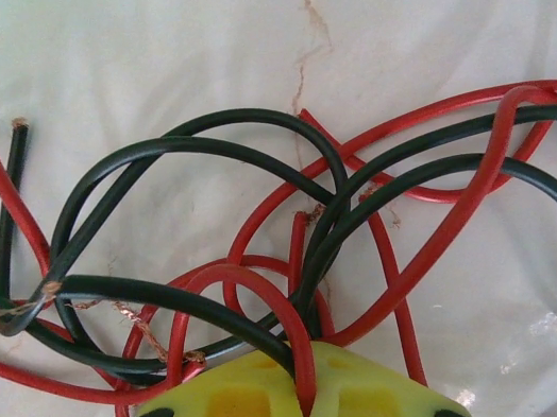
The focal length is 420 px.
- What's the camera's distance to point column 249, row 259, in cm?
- It's roughly 10.4 centimeters from the lens.
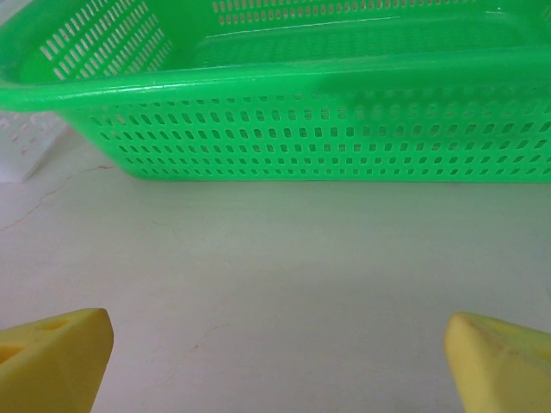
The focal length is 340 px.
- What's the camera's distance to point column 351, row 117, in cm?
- It's roughly 14.5 centimeters from the lens.
